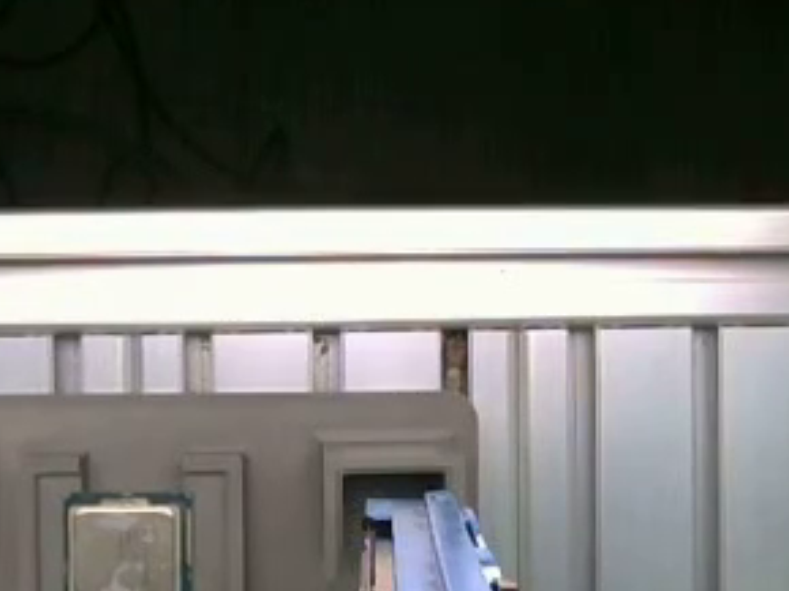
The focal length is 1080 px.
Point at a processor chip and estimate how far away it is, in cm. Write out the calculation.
Pixel: (123, 554)
Edges: (63, 558), (189, 558)
Apparent span = 189 − 63 = 126 px
True span ≈ 3.6 cm
Depth = focal length × true span ÷ apparent span = 1080 × 3.6 ÷ 126 = 30.9 cm
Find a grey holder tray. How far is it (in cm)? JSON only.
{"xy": [254, 439], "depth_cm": 32.2}
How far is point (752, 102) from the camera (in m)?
1.17
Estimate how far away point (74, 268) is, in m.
0.33
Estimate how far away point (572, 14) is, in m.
1.16
